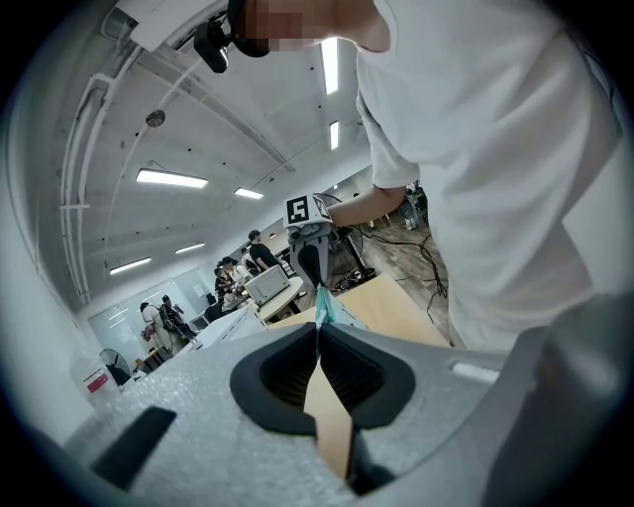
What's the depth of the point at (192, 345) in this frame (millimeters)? Roughly 343 millimeters from the viewpoint.
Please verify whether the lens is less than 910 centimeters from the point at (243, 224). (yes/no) Yes.
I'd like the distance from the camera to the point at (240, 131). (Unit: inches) Approximately 84.8 inches.
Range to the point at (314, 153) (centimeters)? Approximately 468.1 centimeters.
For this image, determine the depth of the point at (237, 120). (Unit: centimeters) The camera is 191.9 centimeters from the point at (237, 120).
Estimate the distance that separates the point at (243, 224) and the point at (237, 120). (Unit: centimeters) 402.4 centimeters or so.
